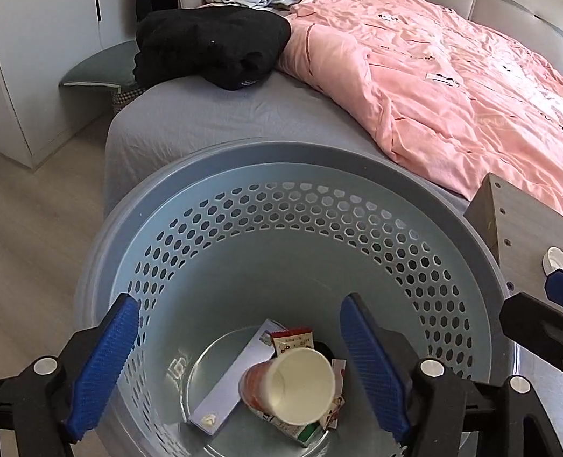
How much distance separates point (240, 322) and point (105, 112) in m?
1.387

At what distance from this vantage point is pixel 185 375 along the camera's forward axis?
0.328 metres

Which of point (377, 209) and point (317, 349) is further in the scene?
point (317, 349)

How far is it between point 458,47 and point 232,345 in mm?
1359

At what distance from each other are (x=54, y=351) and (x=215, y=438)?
644 millimetres

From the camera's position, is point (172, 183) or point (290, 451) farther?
point (290, 451)

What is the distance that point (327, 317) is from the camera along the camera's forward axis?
362mm

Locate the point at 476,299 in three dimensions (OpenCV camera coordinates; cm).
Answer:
(14.0, 5.0, 20.3)

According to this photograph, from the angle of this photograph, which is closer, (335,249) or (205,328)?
(335,249)

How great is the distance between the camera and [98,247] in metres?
0.153

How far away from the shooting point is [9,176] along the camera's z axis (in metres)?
1.013

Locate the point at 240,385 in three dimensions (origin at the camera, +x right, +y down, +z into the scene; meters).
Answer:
(-0.037, 0.159, 0.307)

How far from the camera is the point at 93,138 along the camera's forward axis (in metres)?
1.204

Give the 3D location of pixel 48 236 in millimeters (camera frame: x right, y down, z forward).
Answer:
(-747, 29, 880)

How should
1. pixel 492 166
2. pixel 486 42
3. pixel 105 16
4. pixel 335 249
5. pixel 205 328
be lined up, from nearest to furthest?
pixel 335 249, pixel 205 328, pixel 492 166, pixel 105 16, pixel 486 42

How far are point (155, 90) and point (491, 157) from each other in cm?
66.1

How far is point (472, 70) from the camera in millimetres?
875

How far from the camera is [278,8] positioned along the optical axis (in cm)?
119.3

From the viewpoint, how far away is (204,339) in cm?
35.4

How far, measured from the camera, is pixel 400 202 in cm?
25.2

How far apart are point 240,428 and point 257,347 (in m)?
0.098

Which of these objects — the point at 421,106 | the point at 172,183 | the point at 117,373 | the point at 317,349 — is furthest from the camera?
the point at 421,106
